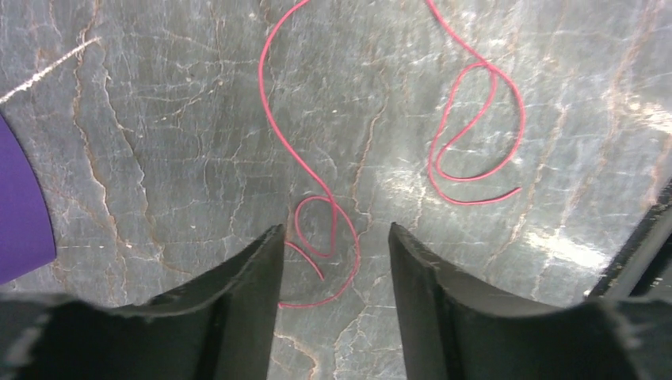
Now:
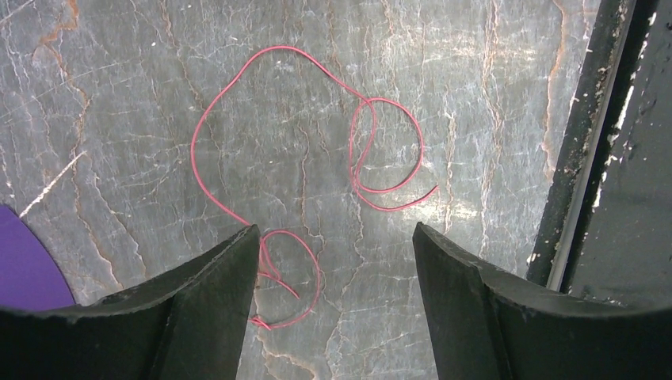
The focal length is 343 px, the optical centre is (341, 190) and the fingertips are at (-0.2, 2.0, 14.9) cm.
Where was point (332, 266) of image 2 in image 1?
[371, 252]
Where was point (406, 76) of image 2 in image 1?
[530, 45]
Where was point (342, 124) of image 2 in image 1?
[433, 86]
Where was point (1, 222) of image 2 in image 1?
out of view
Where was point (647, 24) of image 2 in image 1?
out of view
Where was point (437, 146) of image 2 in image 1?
[535, 141]
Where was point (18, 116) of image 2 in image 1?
out of view
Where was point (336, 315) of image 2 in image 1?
[359, 307]
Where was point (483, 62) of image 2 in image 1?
[625, 50]
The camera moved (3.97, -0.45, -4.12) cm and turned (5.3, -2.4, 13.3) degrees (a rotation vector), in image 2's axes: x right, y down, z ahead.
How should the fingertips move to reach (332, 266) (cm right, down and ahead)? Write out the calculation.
Same point in image 1: (371, 252)
Lens distortion: small
Corrected for the turn = (371, 252) rotated by (-5.3, 2.4, -13.3) degrees = (404, 275)
Parallax in x = 404 − 332 = 72 px
Pixels from centre = 404 − 341 = 63 px
Depth = (focal length × move right − pixels from centre × move ahead) / parallax = (343 × 3.97 − 63 × (-4.12)) / 72 = (1361.71 − (-259.56)) / 72 = 1621.27 / 72 = 22.5 cm
Right of the camera = (x − centre x) × depth / focal length = (332 − 341) × 22.5 / 343 = -0.6 cm
Down from the camera = (y − centre y) × depth / focal length = (266 − 190) × 22.5 / 343 = 5.0 cm
Offset = (right, down, depth) − fingertips = (-0.6, 5.0, 22.5) − (-0.2, 2.0, 14.9) = (-0.4, 3.0, 7.6) cm
Between the fingers? no
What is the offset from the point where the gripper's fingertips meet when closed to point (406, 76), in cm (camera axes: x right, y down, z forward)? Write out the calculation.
Same point in image 1: (530, 45)
Lens distortion: small
Corrected for the turn = (530, 45) rotated by (-5.3, 2.4, -13.3) degrees = (507, 38)
Parallax in x = 507 − 406 = 101 px
Pixels from centre = 507 − 341 = 166 px
Depth = (focal length × move right − pixels from centre × move ahead) / parallax = (343 × 3.97 − 166 × (-4.12)) / 101 = (1361.71 − (-683.92)) / 101 = 2045.63 / 101 = 20.3 cm
Right of the camera = (x − centre x) × depth / focal length = (406 − 341) × 20.3 / 343 = 3.8 cm
Down from the camera = (y − centre y) × depth / focal length = (76 − 190) × 20.3 / 343 = -6.7 cm
Offset = (right, down, depth) − fingertips = (3.8, -6.7, 20.3) − (-0.2, 2.0, 14.9) = (4.0, -8.7, 5.4) cm
Between the fingers? no
